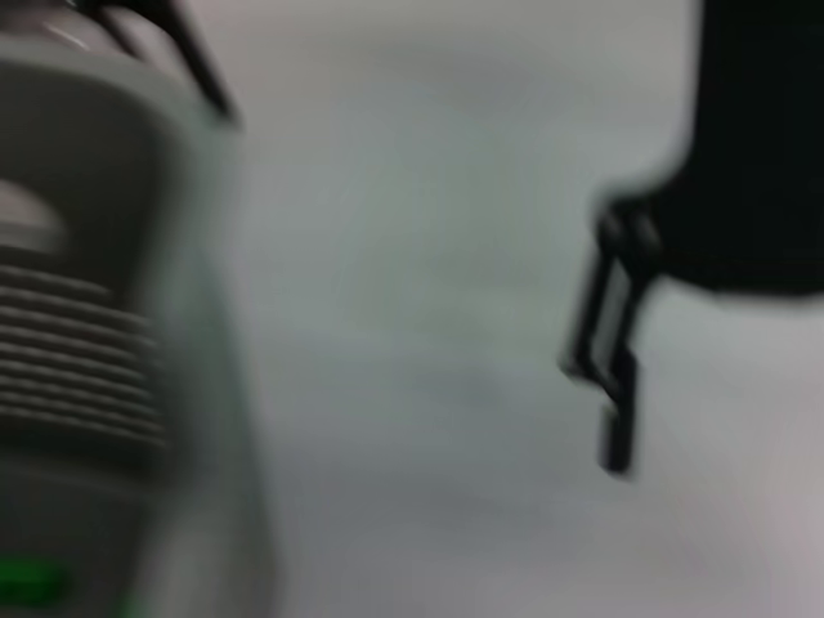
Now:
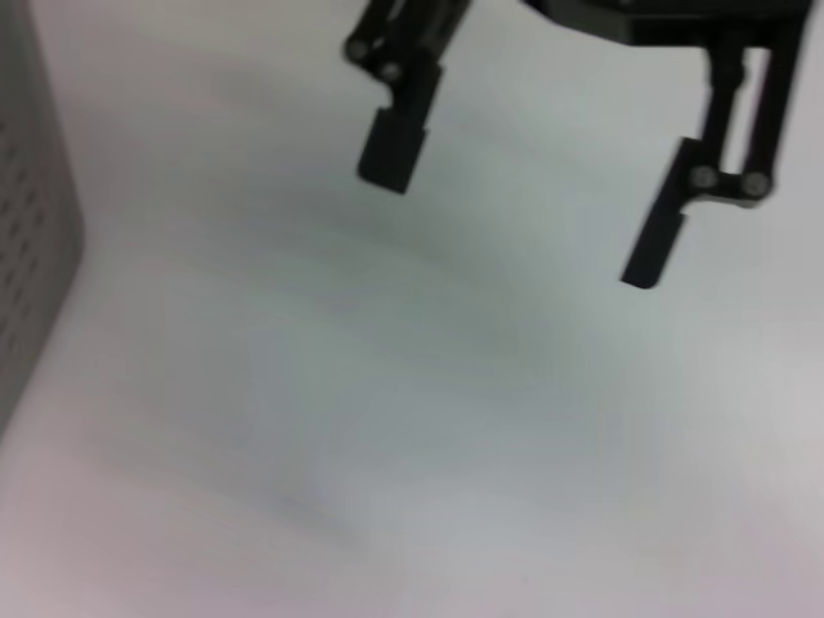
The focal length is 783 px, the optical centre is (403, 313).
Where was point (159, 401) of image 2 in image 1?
out of view
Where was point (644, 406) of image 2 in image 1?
[820, 581]
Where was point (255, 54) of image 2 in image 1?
[352, 336]
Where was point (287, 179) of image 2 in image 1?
[412, 443]
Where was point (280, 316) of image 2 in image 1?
[444, 581]
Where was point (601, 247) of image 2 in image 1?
[720, 429]
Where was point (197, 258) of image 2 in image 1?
[354, 543]
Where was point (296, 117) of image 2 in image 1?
[403, 383]
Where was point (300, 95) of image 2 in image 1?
[400, 362]
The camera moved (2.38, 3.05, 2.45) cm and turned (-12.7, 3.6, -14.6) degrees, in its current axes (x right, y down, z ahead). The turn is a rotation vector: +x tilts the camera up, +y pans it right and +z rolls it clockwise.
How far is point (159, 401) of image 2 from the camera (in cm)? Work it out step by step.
In image 1: out of view, so can't triangulate
Depth by eye ≈ 26.1 cm
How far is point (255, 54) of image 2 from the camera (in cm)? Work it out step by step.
In image 1: (352, 336)
Lens distortion: small
Corrected for the turn = (352, 336) rotated by (12.7, -3.6, 14.6) degrees = (319, 141)
Disparity in y = 141 - 54 = 87 px
Pixels from centre = 141 - 313 = -172 px
Depth = (focal length · move down - pixels from centre · move ahead) / disparity = (783 · 3.05 - (-172) · 2.45) / 87 = (2388.15 - (-421.4)) / 87 = 2809.55 / 87 = 32.3 cm
